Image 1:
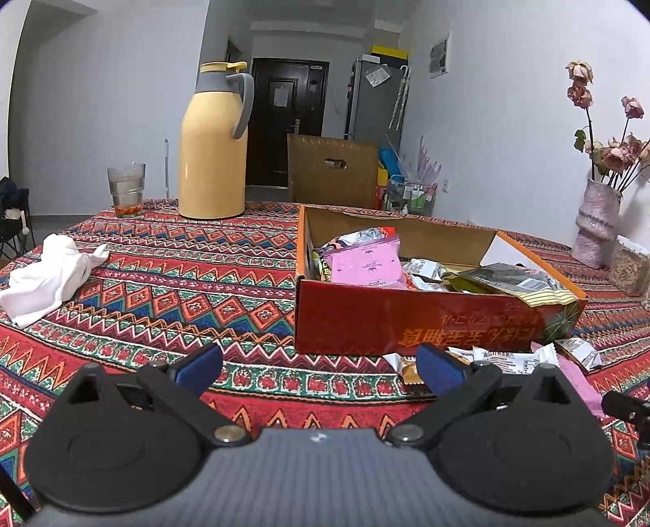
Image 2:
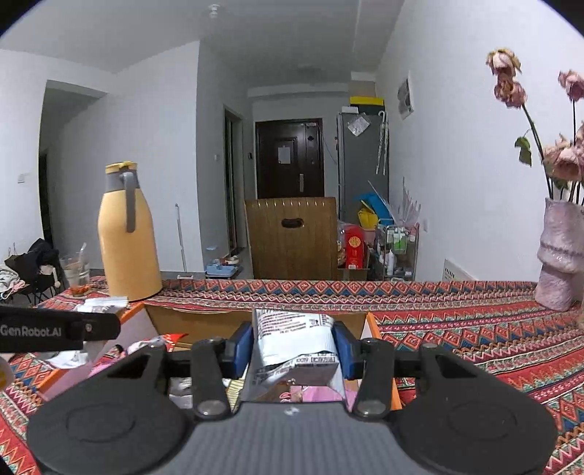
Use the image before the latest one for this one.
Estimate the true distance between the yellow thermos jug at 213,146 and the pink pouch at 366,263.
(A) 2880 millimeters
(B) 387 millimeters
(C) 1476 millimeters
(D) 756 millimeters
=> B
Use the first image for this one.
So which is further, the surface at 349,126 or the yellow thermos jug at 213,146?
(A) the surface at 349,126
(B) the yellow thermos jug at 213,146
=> A
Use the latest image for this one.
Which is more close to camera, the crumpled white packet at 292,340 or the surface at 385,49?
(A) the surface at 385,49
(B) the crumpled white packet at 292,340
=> B
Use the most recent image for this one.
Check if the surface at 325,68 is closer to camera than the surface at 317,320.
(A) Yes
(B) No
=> B
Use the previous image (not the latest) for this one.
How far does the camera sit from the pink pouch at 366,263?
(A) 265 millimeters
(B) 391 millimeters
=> A
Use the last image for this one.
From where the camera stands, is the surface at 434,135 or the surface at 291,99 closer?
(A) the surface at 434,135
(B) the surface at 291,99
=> A
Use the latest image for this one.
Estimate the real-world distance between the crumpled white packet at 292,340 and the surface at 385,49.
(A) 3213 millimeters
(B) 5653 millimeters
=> A
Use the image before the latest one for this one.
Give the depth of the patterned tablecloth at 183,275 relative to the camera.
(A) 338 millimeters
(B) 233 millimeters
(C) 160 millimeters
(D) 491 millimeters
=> A
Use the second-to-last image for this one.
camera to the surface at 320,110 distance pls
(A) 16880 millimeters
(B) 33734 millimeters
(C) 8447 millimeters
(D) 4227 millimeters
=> D
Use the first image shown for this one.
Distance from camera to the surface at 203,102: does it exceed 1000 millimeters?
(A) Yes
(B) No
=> B
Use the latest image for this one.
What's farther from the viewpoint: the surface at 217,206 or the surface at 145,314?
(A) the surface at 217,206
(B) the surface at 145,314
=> A
